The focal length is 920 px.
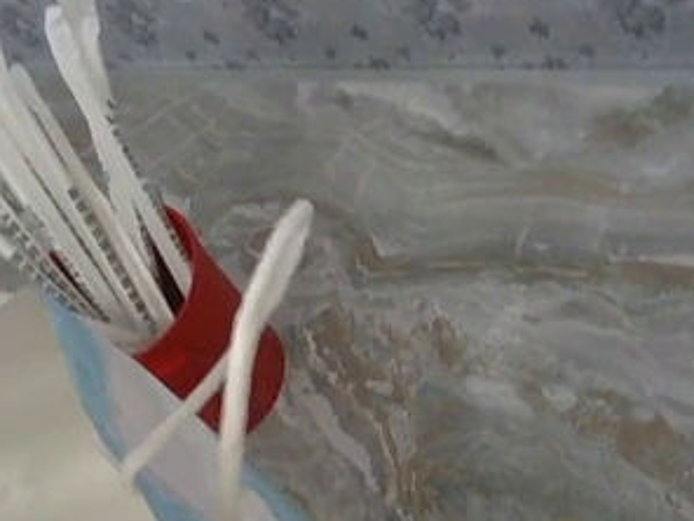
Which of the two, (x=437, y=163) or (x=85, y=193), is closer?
(x=85, y=193)

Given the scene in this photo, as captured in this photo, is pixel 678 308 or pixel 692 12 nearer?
pixel 678 308

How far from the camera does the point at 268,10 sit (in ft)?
2.058

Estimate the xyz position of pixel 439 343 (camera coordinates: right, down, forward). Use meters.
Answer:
(0.049, 0.046, 0.500)

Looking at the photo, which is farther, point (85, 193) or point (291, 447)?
point (291, 447)

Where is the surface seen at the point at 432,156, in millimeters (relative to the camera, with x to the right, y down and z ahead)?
(49, -61, 569)

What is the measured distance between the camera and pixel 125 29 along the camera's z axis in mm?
689

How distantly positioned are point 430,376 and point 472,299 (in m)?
0.050

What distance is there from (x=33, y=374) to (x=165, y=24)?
0.471 metres

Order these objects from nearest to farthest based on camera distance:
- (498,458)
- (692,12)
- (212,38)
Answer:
1. (498,458)
2. (692,12)
3. (212,38)

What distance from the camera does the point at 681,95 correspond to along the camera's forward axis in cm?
53.5

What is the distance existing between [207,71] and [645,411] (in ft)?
1.292

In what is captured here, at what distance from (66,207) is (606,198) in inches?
11.18

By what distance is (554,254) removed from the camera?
1.662 ft

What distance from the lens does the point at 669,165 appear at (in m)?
0.514

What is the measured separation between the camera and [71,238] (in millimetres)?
461

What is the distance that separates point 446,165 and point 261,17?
0.567ft

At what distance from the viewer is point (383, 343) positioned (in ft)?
1.677

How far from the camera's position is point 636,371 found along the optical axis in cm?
45.8

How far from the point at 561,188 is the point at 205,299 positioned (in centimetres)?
21.4

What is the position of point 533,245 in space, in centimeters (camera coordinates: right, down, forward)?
(9.9, -0.7, 51.4)

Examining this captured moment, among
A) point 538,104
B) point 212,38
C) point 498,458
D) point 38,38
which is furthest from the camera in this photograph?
point 38,38

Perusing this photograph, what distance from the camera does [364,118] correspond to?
0.602 m
